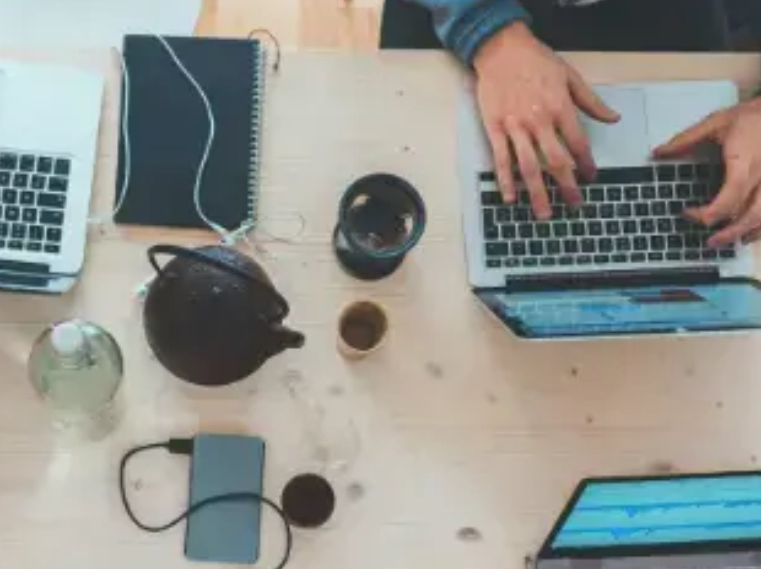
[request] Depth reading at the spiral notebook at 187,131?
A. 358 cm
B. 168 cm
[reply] B. 168 cm
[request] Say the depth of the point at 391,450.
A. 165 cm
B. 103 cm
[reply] A. 165 cm
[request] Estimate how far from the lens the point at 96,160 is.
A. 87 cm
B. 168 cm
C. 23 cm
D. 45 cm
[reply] B. 168 cm
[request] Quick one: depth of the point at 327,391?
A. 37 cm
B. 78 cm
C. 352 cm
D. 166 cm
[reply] D. 166 cm
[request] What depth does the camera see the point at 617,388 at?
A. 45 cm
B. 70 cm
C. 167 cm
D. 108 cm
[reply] C. 167 cm
